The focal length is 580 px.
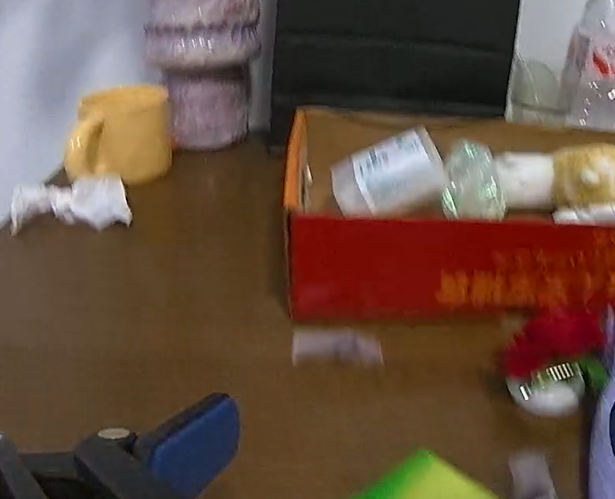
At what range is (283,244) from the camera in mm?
444

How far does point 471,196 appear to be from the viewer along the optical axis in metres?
0.440

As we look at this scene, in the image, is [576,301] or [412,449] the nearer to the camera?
[412,449]

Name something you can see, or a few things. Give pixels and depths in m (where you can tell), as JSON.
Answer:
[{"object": "yellow mug", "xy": [125, 135], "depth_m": 0.529}, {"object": "white packet", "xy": [386, 178], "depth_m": 0.428}, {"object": "red cardboard box", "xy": [507, 271], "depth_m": 0.331}, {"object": "white-and-yellow plush", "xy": [585, 185], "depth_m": 0.421}, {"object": "clear greenish ball", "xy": [474, 189]}]

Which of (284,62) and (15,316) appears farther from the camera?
(284,62)

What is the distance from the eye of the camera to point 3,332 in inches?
13.43

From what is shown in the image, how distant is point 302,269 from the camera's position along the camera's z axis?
0.331 metres

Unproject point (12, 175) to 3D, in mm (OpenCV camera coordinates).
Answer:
(-447, -107, 787)

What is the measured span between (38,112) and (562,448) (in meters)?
0.761

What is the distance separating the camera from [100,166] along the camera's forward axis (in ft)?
1.769

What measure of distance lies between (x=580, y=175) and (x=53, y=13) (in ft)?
2.198

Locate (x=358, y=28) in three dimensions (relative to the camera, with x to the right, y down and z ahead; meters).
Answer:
(0.046, -0.228, 0.572)

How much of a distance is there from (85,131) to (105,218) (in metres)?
0.090

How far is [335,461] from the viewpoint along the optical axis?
10.09 inches

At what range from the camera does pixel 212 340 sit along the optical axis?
33.8 cm

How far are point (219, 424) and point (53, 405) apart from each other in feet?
0.666

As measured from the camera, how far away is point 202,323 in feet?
1.163

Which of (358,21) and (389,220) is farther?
(358,21)
